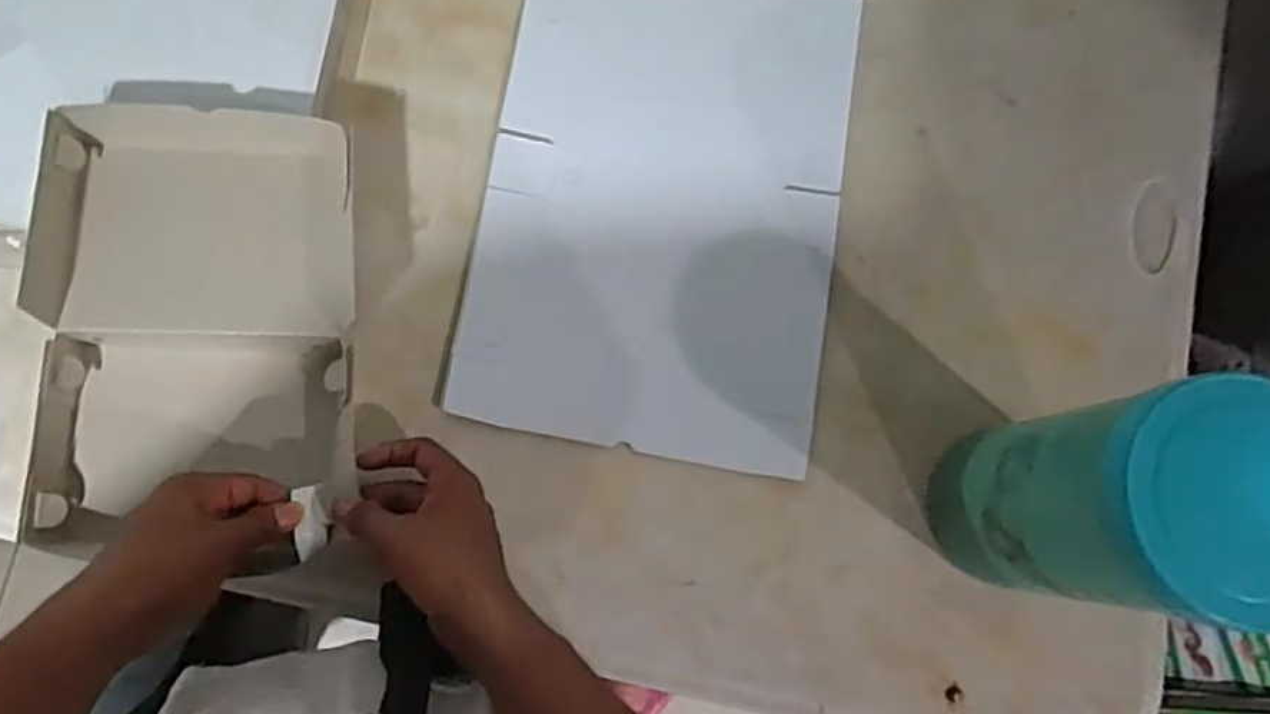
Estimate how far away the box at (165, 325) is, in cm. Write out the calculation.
Edges: (104, 102), (104, 541)
Physical size ≈ 26.4 cm
Size in pixels = 541 − 102 = 439 px
Focal length ≈ 850 px
Depth = focal length × physical size / size in pixels = 850 × 26.4 / 439 = 51.1 cm
